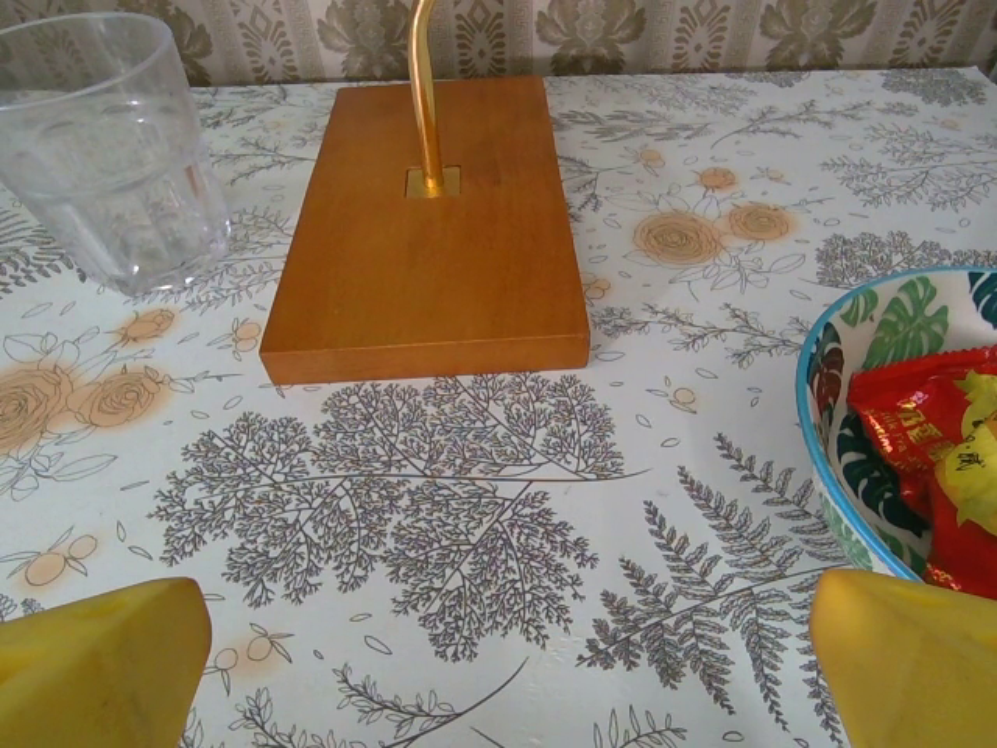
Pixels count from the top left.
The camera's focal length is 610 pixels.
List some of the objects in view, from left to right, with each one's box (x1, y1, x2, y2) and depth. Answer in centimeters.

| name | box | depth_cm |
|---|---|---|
| clear glass cup | [0, 12, 229, 296] | 21.6 |
| wooden lamp base | [260, 78, 589, 385] | 24.5 |
| patterned bowl | [796, 268, 997, 580] | 18.0 |
| red candy packet | [847, 348, 997, 598] | 17.2 |

